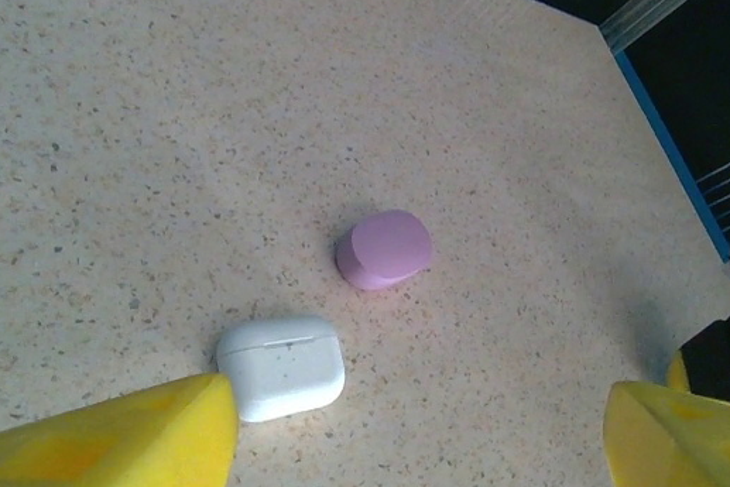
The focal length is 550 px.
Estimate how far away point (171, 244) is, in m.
0.27
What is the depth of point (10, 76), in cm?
25.7
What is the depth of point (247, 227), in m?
0.29
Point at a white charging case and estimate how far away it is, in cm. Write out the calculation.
Location: (281, 363)
Opposite edges: (269, 320), (292, 413)
Span in the image = sqrt((292 - 269)^2 + (413 - 320)^2) = 96 px
Real span ≈ 4.3 cm
Distance from the camera = focal length * real span / span in the image = 550 * 4.3 / 96 = 24.6 cm
